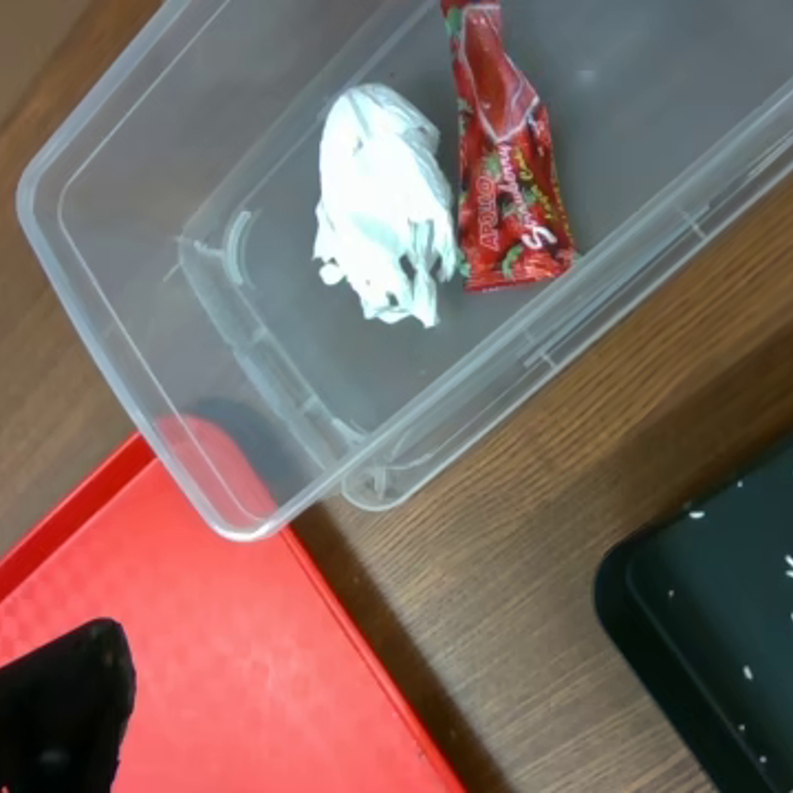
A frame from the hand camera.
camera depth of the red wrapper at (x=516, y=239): 31.1 cm.
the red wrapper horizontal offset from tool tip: Right 1.7 cm.
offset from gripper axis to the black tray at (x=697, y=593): Right 9.5 cm, down 13.3 cm.
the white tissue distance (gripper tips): 25.8 cm.
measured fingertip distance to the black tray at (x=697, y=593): 23.7 cm.
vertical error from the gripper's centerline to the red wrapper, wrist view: Up 0.3 cm.
